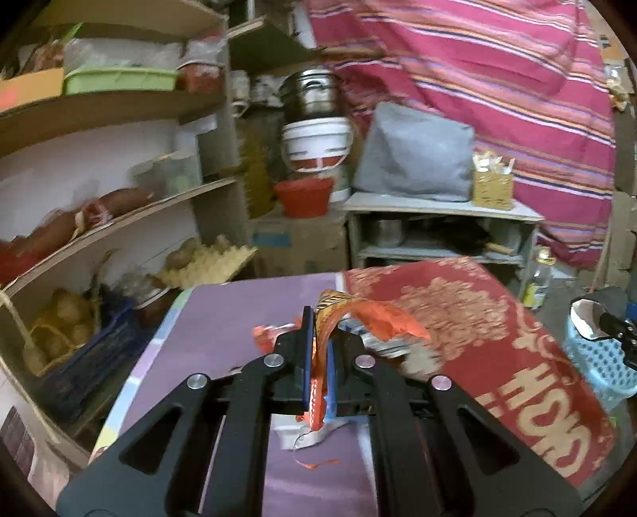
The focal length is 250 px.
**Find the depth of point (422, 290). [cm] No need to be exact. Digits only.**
45

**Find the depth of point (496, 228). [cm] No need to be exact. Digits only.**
81

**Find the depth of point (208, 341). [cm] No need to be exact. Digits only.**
37

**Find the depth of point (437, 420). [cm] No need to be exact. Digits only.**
5

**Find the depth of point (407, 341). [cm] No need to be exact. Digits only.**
28

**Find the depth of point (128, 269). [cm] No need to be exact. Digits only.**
55

